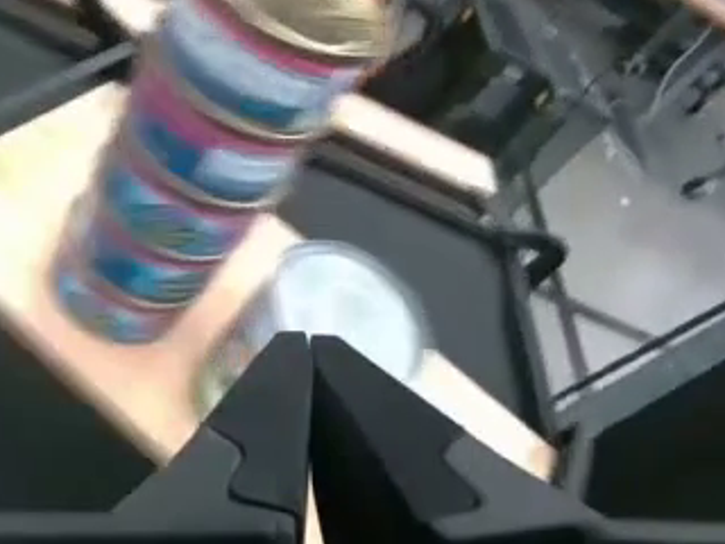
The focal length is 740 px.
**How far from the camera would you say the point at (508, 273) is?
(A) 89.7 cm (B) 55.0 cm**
A

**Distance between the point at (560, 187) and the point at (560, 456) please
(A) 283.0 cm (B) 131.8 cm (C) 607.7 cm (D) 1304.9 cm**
A

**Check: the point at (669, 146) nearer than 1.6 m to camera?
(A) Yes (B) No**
B

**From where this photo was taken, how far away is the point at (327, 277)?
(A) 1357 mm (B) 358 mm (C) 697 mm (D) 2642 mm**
B

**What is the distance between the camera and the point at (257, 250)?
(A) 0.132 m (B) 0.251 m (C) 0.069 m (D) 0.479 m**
D

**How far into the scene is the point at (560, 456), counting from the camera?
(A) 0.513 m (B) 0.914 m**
A

